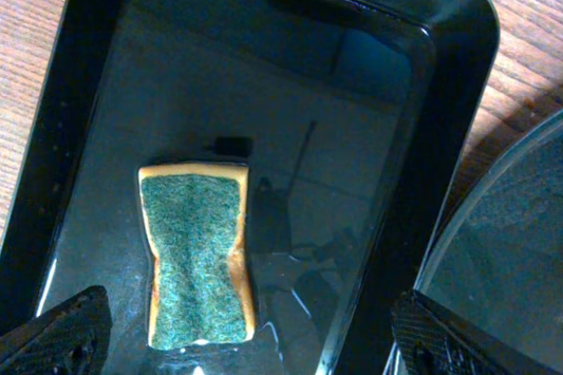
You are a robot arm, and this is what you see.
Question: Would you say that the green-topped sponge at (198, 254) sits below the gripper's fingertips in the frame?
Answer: No.

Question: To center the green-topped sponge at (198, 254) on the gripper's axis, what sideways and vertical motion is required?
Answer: 2.6 centimeters left, 3.1 centimeters down.

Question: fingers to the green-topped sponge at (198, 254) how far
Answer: 7.5 centimeters.

